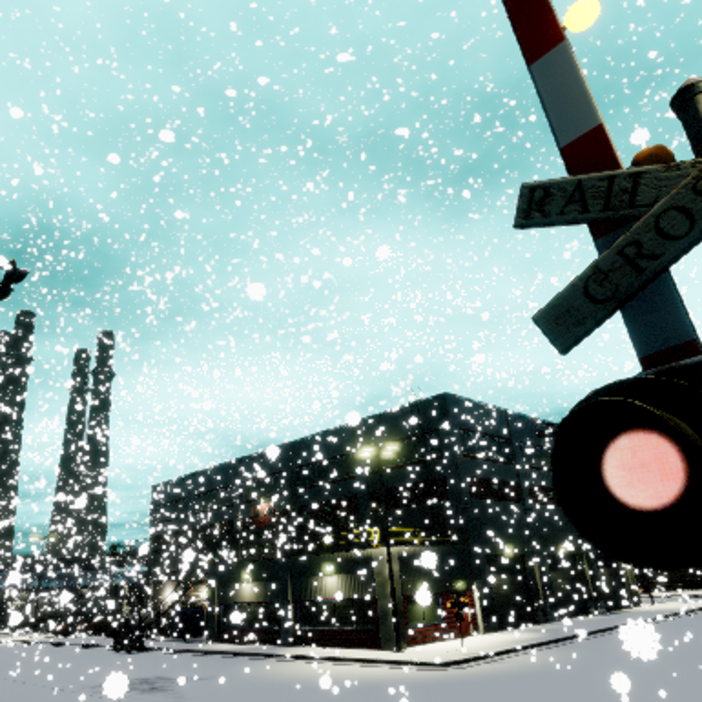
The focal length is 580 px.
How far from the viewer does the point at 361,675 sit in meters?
24.0

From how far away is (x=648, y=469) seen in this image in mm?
2438

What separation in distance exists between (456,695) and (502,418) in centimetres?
2878

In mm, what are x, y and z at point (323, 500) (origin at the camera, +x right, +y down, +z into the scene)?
(-2402, 11984, 46963)

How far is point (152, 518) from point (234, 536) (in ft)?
40.8

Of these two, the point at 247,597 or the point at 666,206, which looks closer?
the point at 666,206

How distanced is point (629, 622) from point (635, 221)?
180 cm

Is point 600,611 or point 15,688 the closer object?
point 15,688

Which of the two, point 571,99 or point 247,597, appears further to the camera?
point 247,597

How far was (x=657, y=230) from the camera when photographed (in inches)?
107

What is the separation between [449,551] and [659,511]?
35.7 m

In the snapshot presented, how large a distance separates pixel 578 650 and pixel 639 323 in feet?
100

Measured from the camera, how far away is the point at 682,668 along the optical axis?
21938 mm

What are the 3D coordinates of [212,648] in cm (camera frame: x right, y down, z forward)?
(-878, 1853, 3621)

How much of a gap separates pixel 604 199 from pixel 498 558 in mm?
40789

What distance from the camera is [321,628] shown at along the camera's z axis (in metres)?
33.8

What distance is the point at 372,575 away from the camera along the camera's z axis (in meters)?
32.0

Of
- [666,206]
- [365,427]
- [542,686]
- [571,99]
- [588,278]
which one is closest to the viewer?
[666,206]

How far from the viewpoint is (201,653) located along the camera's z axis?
35292 mm

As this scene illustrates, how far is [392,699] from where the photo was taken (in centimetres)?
1883

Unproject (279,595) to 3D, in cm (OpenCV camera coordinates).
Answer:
(-458, 1518, 3633)

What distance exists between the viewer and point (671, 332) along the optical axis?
272 cm

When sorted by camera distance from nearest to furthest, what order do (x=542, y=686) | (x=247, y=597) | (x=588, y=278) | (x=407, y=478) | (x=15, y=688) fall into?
1. (x=588, y=278)
2. (x=542, y=686)
3. (x=15, y=688)
4. (x=247, y=597)
5. (x=407, y=478)
